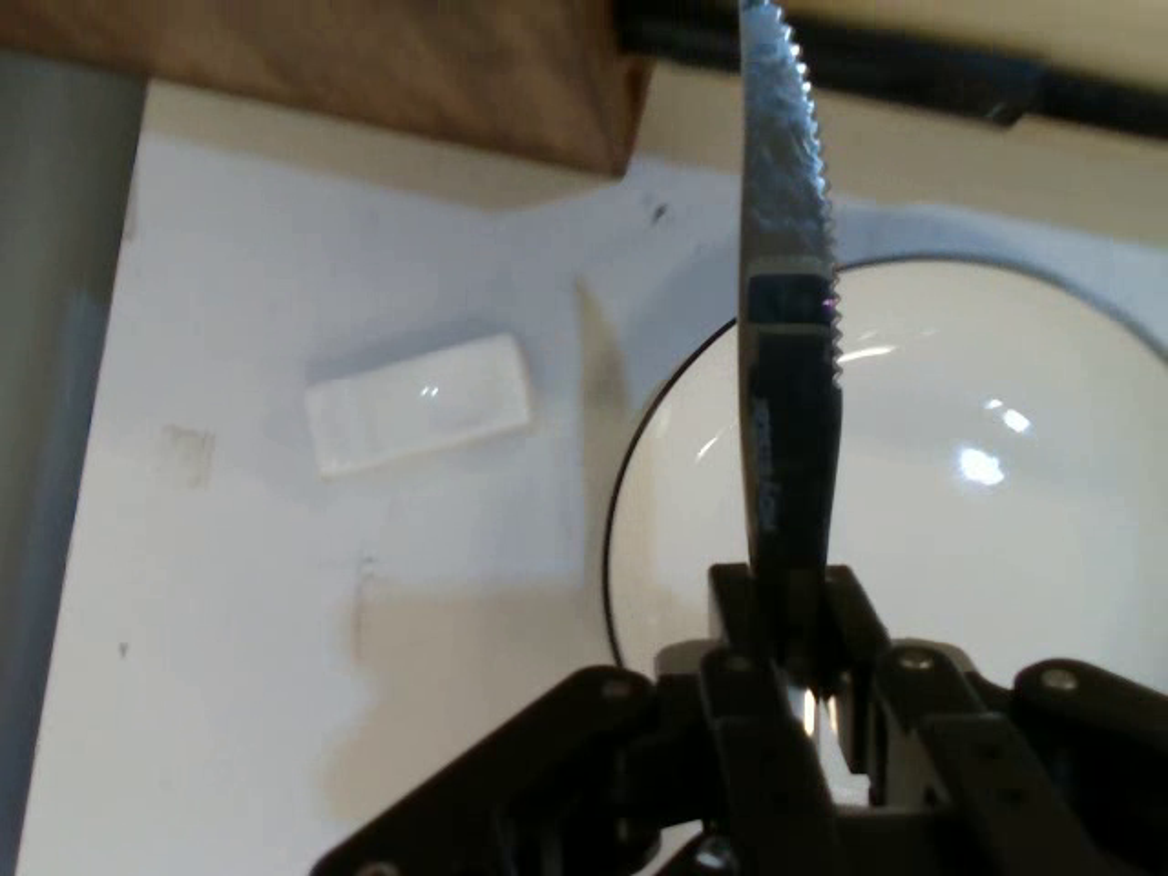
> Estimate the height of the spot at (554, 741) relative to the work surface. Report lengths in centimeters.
23.9
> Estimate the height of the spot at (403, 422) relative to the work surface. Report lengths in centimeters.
1.5
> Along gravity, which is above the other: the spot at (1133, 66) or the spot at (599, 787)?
spot at (599, 787)
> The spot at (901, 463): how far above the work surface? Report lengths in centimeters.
0.0
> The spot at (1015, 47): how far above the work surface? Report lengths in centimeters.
8.5
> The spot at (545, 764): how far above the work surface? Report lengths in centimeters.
24.4
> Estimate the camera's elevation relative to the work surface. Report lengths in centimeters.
36.2
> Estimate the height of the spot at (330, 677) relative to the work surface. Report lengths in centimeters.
0.0
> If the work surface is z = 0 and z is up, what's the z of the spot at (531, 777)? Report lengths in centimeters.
24.6
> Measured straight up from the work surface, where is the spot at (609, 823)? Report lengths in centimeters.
23.0
